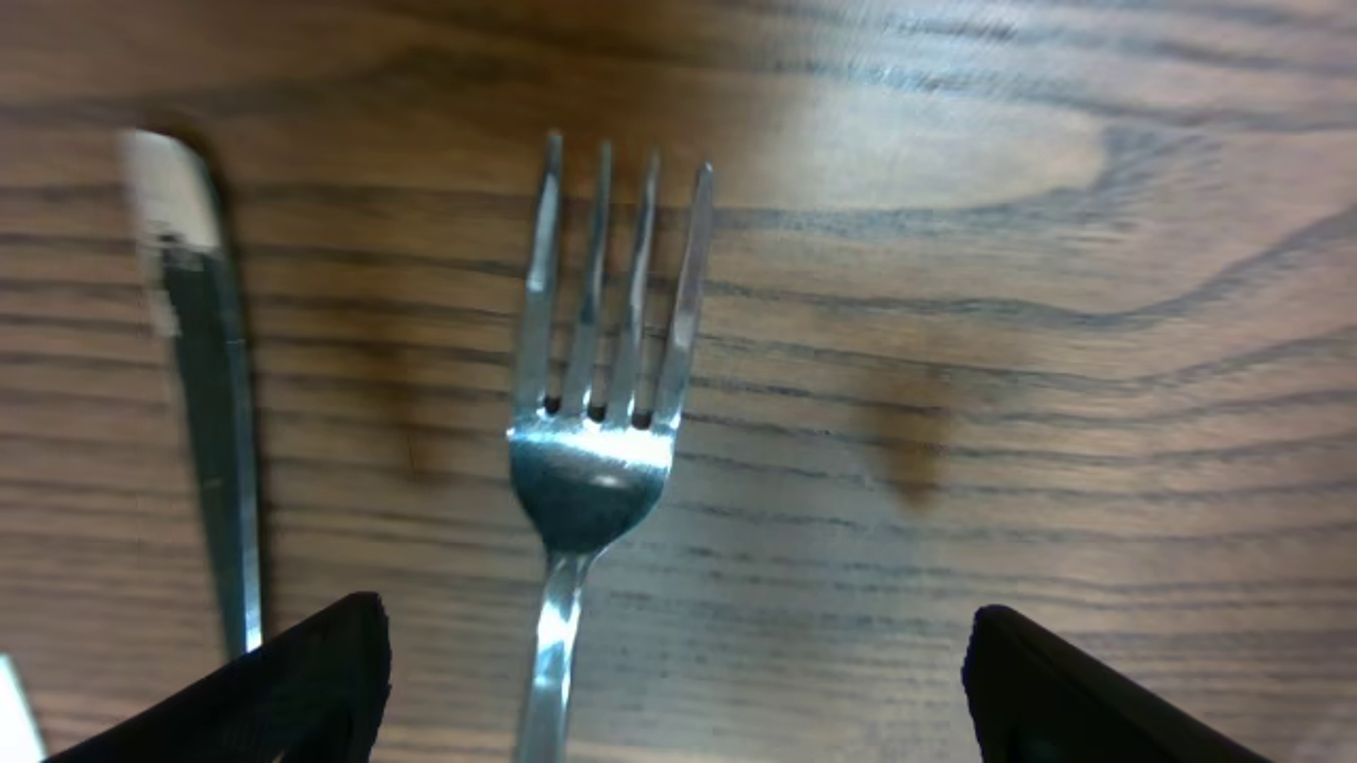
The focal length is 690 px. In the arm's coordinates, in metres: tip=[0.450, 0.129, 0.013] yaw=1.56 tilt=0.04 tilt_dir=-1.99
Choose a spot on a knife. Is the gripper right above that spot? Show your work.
Knife: at (177, 221)
Going straight down, the gripper lands at: (679, 541)
Offset right in the picture: about -0.068 m
Offset up in the picture: about 0.050 m
Picture right, in the arm's axes = (cos(yaw), sin(yaw)) = (cos(1.56), sin(1.56)) = (0.011, 1.000)
Picture up, in the arm's axes = (-sin(yaw), cos(yaw)) = (-1.000, 0.011)
Move = offset right * picture right + offset up * picture up = -0.068 * (0.011, 1.000) + 0.050 * (-1.000, 0.011) = (-0.051, -0.067) m
Goal = tip + move = (0.450, 0.129) + (-0.051, -0.067) = (0.399, 0.062) m
Distance to move = sqrt((-0.051)^2 + (-0.067)^2) = 0.084 m
Lined up (within 0.02 m)? 0.084 >= 0.02, so no
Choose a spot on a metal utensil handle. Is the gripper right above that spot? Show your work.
Metal utensil handle: at (567, 564)
Going straight down, the gripper lands at: (679, 541)
Offset right in the picture: about -0.018 m
Offset up in the picture: about -0.005 m
Picture right, in the arm's axes = (cos(yaw), sin(yaw)) = (cos(1.56), sin(1.56)) = (0.011, 1.000)
Picture up, in the arm's axes = (-sin(yaw), cos(yaw)) = (-1.000, 0.011)
Move = offset right * picture right + offset up * picture up = -0.018 * (0.011, 1.000) + (-0.005) * (-1.000, 0.011) = (0.005, -0.018) m
Goal = tip + move = (0.450, 0.129) + (0.005, -0.018) = (0.455, 0.111) m
Distance to move = sqrt(0.005^2 + (-0.018)^2) = 0.019 m
Lined up (within 0.02 m)? 0.019 < 0.02, so yes
